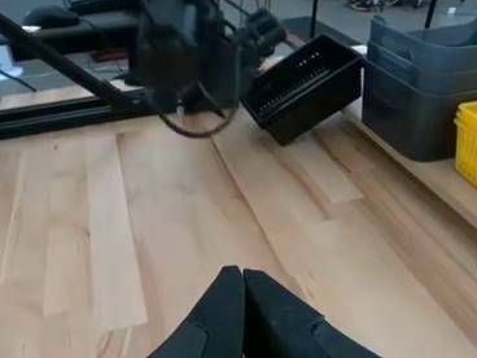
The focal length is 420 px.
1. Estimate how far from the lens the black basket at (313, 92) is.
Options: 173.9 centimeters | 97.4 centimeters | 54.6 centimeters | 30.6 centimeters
54.6 centimeters
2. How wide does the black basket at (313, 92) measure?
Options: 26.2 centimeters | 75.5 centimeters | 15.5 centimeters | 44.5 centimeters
15.5 centimeters
